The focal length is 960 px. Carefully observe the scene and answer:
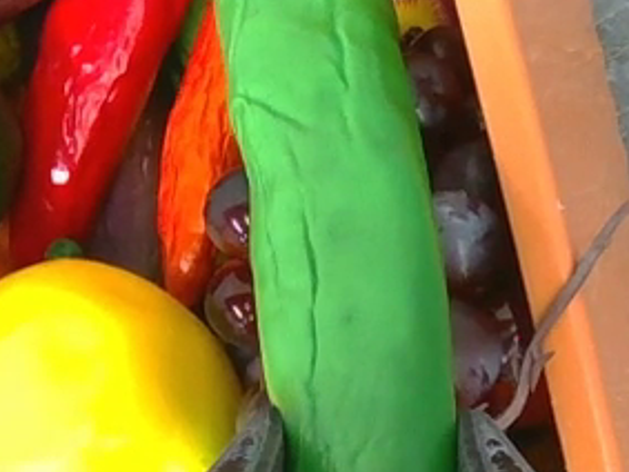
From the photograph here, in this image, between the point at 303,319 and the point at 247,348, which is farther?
the point at 247,348

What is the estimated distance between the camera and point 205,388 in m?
0.214

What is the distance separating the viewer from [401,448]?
130mm

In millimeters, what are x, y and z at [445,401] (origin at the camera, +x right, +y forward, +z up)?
(19, 137, -24)

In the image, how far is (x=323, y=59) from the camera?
0.535 ft

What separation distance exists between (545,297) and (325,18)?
61 mm

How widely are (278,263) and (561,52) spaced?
0.335ft

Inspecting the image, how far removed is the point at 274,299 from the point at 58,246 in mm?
140

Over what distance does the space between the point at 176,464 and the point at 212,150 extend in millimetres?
79

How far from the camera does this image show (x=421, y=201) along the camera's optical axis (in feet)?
0.496

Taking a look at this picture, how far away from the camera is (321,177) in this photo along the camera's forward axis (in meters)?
0.151

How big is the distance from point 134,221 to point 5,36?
0.193 feet

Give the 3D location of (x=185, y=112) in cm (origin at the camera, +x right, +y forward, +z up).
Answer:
(-3.2, 24.9, 3.1)

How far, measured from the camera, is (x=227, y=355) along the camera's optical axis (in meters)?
0.224

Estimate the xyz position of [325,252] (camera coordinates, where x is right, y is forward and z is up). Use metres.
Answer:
(0.002, 0.145, -0.003)

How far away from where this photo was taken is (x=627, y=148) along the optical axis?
32.0 cm

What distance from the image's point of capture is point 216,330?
21.7cm

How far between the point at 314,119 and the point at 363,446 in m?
0.055

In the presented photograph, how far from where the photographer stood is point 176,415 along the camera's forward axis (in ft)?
0.680
